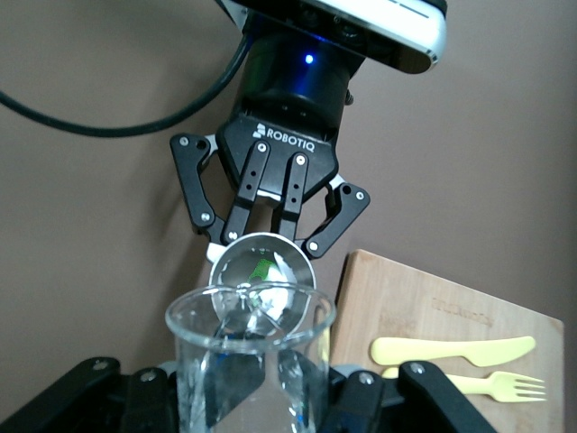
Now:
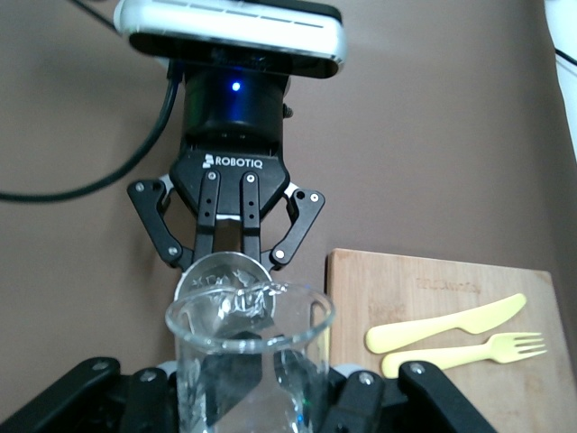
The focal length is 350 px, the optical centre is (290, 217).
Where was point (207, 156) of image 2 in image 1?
[260, 126]
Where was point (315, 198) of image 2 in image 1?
[360, 197]
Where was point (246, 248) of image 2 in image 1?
[281, 232]
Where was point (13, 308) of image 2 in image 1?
[22, 236]
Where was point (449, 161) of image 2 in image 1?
[488, 185]
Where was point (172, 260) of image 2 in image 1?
[202, 226]
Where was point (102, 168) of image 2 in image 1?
[138, 111]
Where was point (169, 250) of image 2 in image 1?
[202, 215]
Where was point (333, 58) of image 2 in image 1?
[428, 53]
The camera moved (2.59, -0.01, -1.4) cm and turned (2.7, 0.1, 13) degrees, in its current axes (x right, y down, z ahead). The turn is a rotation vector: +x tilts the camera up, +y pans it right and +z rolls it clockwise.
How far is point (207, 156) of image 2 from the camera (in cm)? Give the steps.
Same point in image 1: (260, 126)
Lens distortion: small
Corrected for the turn = (260, 126) rotated by (-2.7, -0.1, -13) degrees = (242, 152)
Shift in x = 242 − 207 = 35 px
Pixels from centre = 242 − 290 = -48 px
Depth = (focal length × move right − pixels from centre × move ahead) ÷ shift = (350 × 2.59 − (-48) × (-1.4)) ÷ 35 = (906.5 − 67.2) ÷ 35 = 839.3 ÷ 35 = 24.0 cm
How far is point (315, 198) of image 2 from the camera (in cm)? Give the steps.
Same point in image 1: (360, 197)
Lens distortion: small
Corrected for the turn = (360, 197) rotated by (-2.7, -0.1, -13) degrees = (355, 198)
Shift in x = 355 − 315 = 40 px
Pixels from centre = 355 − 290 = 65 px
Depth = (focal length × move right − pixels from centre × move ahead) ÷ shift = (350 × 2.59 − 65 × (-1.4)) ÷ 40 = (906.5 − (-91)) ÷ 40 = 997.5 ÷ 40 = 24.9 cm
